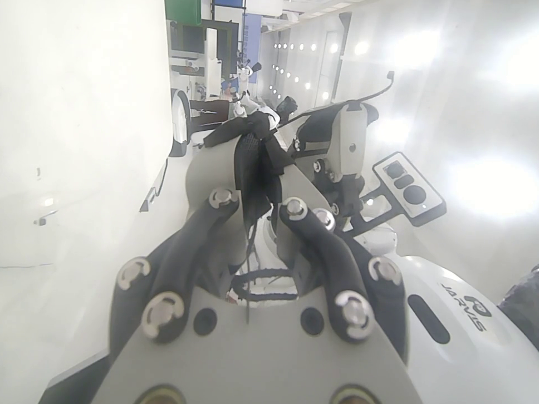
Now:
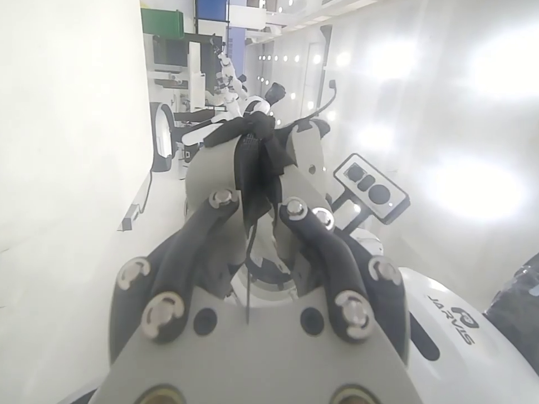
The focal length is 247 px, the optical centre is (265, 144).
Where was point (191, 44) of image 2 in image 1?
[208, 30]
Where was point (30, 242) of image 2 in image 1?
[70, 210]
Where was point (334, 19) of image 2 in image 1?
[354, 6]
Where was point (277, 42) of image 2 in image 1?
[294, 29]
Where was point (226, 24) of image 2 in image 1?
[243, 10]
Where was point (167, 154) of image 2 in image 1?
[183, 140]
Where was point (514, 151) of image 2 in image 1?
out of view
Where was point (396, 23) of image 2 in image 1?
[420, 10]
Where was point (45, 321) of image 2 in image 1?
[82, 282]
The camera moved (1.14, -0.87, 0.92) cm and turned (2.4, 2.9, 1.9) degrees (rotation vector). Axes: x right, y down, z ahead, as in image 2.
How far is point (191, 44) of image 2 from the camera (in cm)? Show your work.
In image 1: (208, 30)
Lens distortion: small
With the camera's turn undone = (208, 30) rotated by (-2.4, -2.9, -1.9) degrees = (192, 43)
Parallax in x = 192 - 191 = 1 px, too small to triangulate
Estimated depth ≈ 223.7 cm
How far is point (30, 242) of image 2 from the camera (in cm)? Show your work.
In image 1: (70, 210)
Lens distortion: small
With the camera's turn undone = (70, 210) rotated by (-2.4, -2.9, -1.9) degrees = (49, 231)
Parallax in x = 49 - 30 = 19 px
Pixels from centre = 49 - 265 = -216 px
Depth = (focal length · move right - pixels from centre · move ahead) / parallax = (247 · 1.14 - (-216) · 0.92) / 19 = (281.58 - (-198.72)) / 19 = 480.3 / 19 = 25.3 cm
